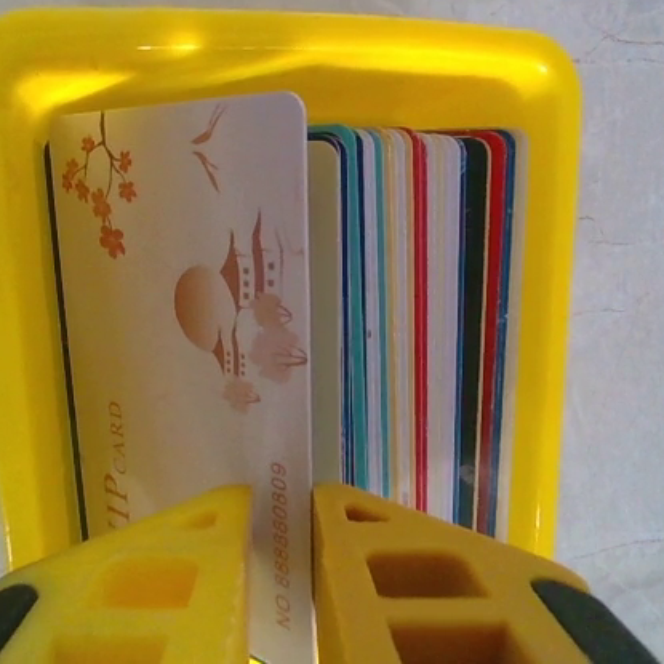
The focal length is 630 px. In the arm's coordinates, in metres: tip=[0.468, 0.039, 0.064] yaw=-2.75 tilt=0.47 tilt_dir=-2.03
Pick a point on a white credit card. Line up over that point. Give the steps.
White credit card: pixel (183, 327)
Where the gripper would land: (281, 519)
Error right in the image ≈ -0.011 m
Error up in the image ≈ 0.027 m
Image right, in the arm's axes = (cos(yaw), sin(yaw)) = (cos(-2.75), sin(-2.75)) = (-0.924, -0.382)
Image up, in the arm's axes = (-sin(yaw), cos(yaw)) = (0.382, -0.924)
Move = error right * image right + error up * image up = -0.011 * (-0.924, -0.382) + 0.027 * (0.382, -0.924) = (0.020, -0.021) m
Goal = tip + move = (0.468, 0.039) + (0.020, -0.021) = (0.488, 0.018) m
Distance to move = sqrt(0.020^2 + (-0.021)^2) = 0.029 m
Lined up before the move (within 0.02 m)? 0.029 >= 0.02, so no
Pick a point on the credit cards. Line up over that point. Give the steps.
Credit cards: pixel (423, 327)
Where the gripper would land: (281, 519)
Error right in the image ≈ 0.034 m
Error up in the image ≈ 0.023 m
Image right, in the arm's axes = (cos(yaw), sin(yaw)) = (cos(-2.75), sin(-2.75)) = (-0.924, -0.382)
Image up, in the arm's axes = (-sin(yaw), cos(yaw)) = (0.382, -0.924)
Move = error right * image right + error up * image up = 0.034 * (-0.924, -0.382) + 0.023 * (0.382, -0.924) = (-0.023, -0.034) m
Goal = tip + move = (0.468, 0.039) + (-0.023, -0.034) = (0.445, 0.005) m
Distance to move = sqrt((-0.023)^2 + (-0.034)^2) = 0.041 m
Lined up before the move (within 0.02 m)? 0.041 >= 0.02, so no
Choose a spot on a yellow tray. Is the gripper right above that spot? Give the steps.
Yellow tray: pixel (245, 39)
Where the gripper would land: (281, 519)
Error right in the image ≈ 0.008 m, after correcting for the viewing angle (in raw pixels, the point is left of the landing spot)
Error up in the image ≈ 0.075 m
Image right, in the arm's axes = (cos(yaw), sin(yaw)) = (cos(-2.75), sin(-2.75)) = (-0.924, -0.382)
Image up, in the arm's axes = (-sin(yaw), cos(yaw)) = (0.382, -0.924)
Move = error right * image right + error up * image up = 0.008 * (-0.924, -0.382) + 0.075 * (0.382, -0.924) = (0.021, -0.072) m
Goal = tip + move = (0.468, 0.039) + (0.021, -0.072) = (0.489, -0.033) m
Distance to move = sqrt(0.021^2 + (-0.072)^2) = 0.075 m
Lined up (within 0.02 m)? 0.075 >= 0.02, so no
